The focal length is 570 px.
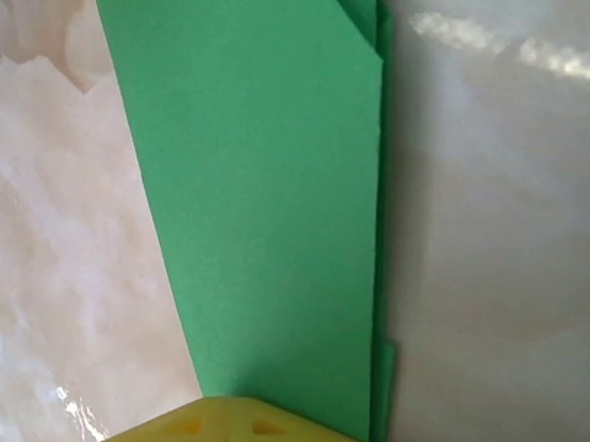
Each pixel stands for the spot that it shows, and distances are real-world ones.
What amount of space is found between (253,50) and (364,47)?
16mm

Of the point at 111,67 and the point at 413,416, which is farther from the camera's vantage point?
the point at 111,67

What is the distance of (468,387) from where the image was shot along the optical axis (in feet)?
0.228

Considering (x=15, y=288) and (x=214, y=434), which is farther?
(x=15, y=288)

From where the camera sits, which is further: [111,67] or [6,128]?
[6,128]

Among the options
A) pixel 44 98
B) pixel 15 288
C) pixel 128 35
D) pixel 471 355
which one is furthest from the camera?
pixel 15 288

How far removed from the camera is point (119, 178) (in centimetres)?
10.3

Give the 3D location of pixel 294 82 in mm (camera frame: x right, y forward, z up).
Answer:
(0, 73, 18)

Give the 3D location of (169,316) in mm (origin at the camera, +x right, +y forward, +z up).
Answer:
(-23, 101, -17)

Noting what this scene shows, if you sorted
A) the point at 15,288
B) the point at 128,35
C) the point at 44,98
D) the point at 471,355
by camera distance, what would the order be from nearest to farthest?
1. the point at 471,355
2. the point at 128,35
3. the point at 44,98
4. the point at 15,288

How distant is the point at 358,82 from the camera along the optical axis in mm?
68

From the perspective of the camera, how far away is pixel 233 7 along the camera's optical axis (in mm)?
75

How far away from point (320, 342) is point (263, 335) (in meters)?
0.010

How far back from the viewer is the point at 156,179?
3.65 inches

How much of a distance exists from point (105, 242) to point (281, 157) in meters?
0.050

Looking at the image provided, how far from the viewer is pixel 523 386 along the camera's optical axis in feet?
0.215

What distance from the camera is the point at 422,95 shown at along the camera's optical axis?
66mm

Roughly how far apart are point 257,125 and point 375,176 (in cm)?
1.8

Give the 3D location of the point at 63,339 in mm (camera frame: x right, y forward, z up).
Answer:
(-53, 126, -27)

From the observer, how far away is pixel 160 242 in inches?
3.75

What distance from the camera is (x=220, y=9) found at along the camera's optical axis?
7.6 centimetres

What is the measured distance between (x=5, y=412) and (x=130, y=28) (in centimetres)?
12.2

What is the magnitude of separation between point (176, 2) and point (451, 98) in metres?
0.042
